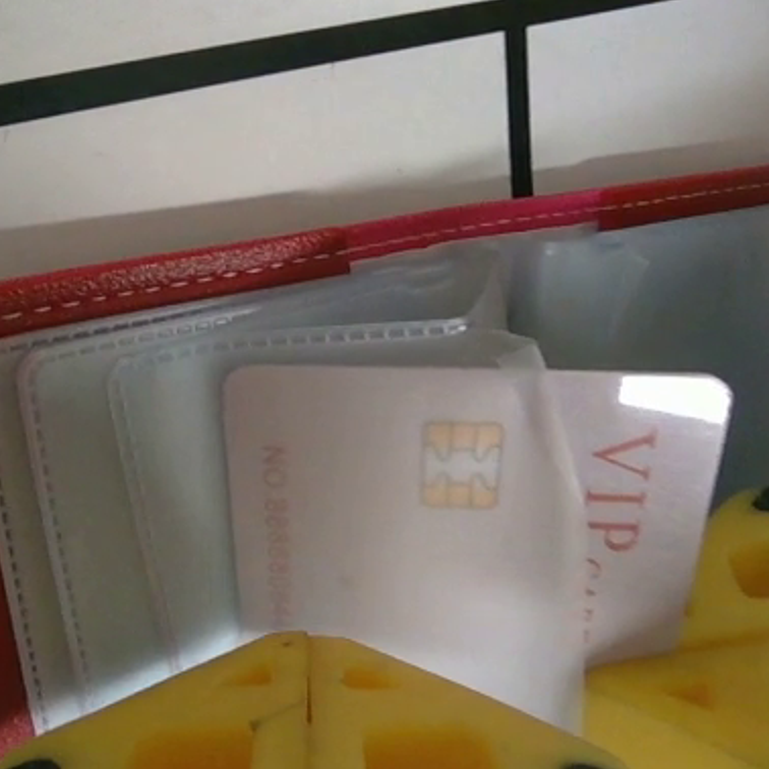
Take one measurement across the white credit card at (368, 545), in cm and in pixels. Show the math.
Actual span ≈ 4.0 cm
Endpoints: (235, 547), (585, 544)
Span in pixels = √((585 - 235)² + (547 - 544)²) = 350 px
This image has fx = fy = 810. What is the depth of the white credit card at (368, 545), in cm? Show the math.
Depth = focal length × actual span / span in pixels = 810 × 4.0 / 350 = 9.3 cm
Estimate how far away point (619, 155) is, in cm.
12.0
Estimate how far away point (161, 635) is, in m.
0.098
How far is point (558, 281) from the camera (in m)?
0.111
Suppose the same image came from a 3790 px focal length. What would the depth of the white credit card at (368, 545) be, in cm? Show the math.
Depth = focal length × actual span / span in pixels = 3790 × 4.0 / 350 = 43.3 cm
